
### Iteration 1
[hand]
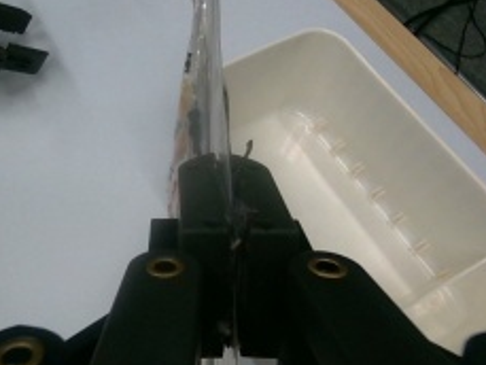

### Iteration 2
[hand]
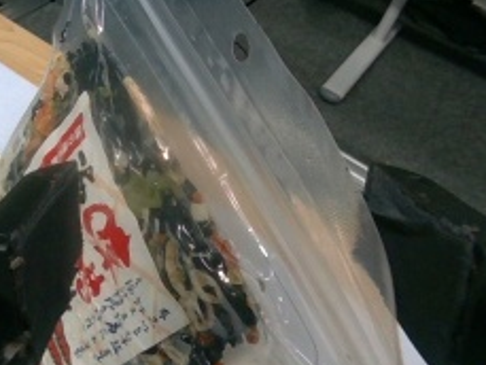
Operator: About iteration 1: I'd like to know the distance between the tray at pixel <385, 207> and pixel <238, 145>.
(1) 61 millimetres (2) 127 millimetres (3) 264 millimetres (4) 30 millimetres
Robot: (2) 127 millimetres
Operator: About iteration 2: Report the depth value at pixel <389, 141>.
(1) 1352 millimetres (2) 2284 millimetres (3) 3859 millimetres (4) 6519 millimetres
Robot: (1) 1352 millimetres
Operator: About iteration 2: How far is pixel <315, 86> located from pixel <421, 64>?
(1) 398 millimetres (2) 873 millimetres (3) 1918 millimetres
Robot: (1) 398 millimetres
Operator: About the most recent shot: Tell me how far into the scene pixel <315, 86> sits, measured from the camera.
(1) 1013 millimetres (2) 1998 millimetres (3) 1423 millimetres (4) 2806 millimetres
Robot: (3) 1423 millimetres
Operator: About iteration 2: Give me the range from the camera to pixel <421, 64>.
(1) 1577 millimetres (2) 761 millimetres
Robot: (1) 1577 millimetres
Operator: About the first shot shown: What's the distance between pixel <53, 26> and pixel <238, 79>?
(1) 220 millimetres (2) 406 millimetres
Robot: (1) 220 millimetres
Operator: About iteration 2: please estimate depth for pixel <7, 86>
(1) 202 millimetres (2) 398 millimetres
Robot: (2) 398 millimetres
